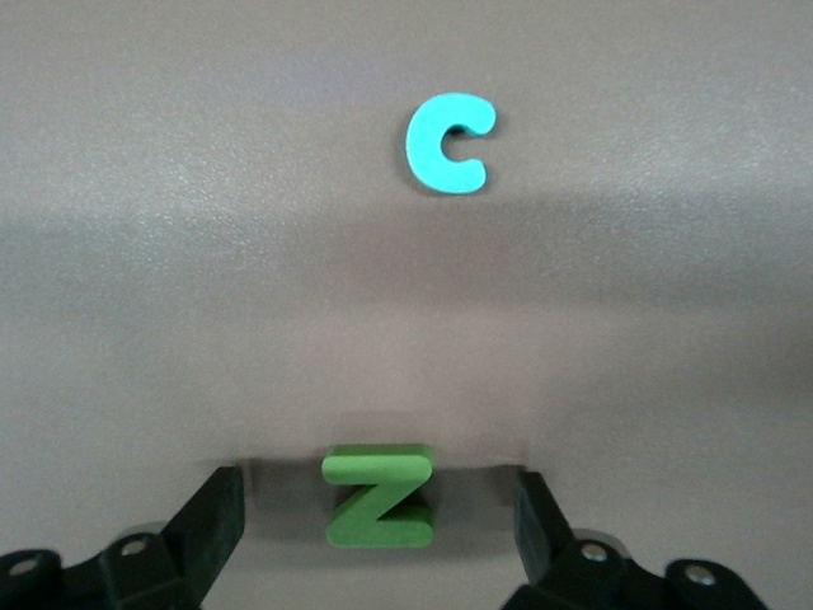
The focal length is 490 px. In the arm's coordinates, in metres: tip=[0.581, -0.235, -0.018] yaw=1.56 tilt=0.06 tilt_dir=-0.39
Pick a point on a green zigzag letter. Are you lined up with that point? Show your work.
Green zigzag letter: at (371, 521)
Going straight down, the gripper lands at: (379, 496)
Error right in the image ≈ 0.000 m
Error up in the image ≈ 0.003 m
Image right, in the arm's axes = (cos(yaw), sin(yaw)) = (cos(1.56), sin(1.56)) = (0.011, 1.000)
Image up, in the arm's axes = (-sin(yaw), cos(yaw)) = (-1.000, 0.011)
Move = error right × image right + error up × image up = 0.000 × (0.011, 1.000) + 0.003 × (-1.000, 0.011) = (-0.003, 0.000) m
Goal = tip + move = (0.581, -0.235) + (-0.003, 0.000) = (0.578, -0.235) m
Length of the move = √((-0.003)² + 0.000²) = 0.003 m
Lined up (within 0.02 m)? 0.003 < 0.02, so yes
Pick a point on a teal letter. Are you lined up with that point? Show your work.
Teal letter: at (470, 113)
Going straight down, the gripper lands at: (379, 496)
Error right in the image ≈ 0.029 m
Error up in the image ≈ 0.115 m
Image right, in the arm's axes = (cos(yaw), sin(yaw)) = (cos(1.56), sin(1.56)) = (0.011, 1.000)
Image up, in the arm's axes = (-sin(yaw), cos(yaw)) = (-1.000, 0.011)
Move = error right × image right + error up × image up = 0.029 × (0.011, 1.000) + 0.115 × (-1.000, 0.011) = (-0.115, 0.030) m
Goal = tip + move = (0.581, -0.235) + (-0.115, 0.030) = (0.466, -0.205) m
Length of the move = √((-0.115)² + 0.030²) = 0.119 m
Lined up (within 0.02 m)? 0.119 ≥ 0.02, so no
